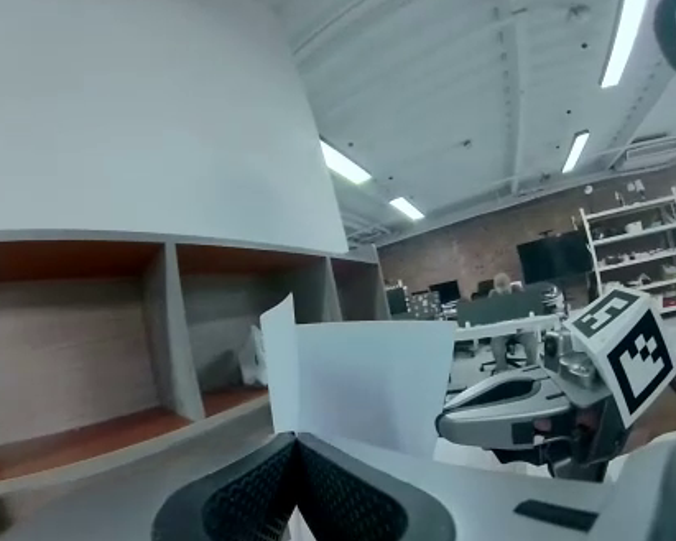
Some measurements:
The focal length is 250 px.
**Report the depth value at the spot at (467, 430). (in centimeters)**
Around 16.0 cm.

**From where the camera stands, is the spot at (117, 171) or the spot at (186, 467) closer?**
The spot at (186, 467).

**Distance between the spot at (117, 171) and the spot at (342, 188) please
(in centimeters)**
Around 323.8 cm.

**What depth would a depth sensor at the camera report for the spot at (196, 357) (centimeters)?**
Around 33.9 cm.

**does the spot at (347, 101) sit further than 300 cm away from the lens
Return a boolean.**
False

**From this vantage point, how far off is the spot at (342, 188) (centimeters)?**
Around 337.3 cm.

**What's the distance to the spot at (334, 260) from the camera position (centimeters)?**
Around 53.1 cm.

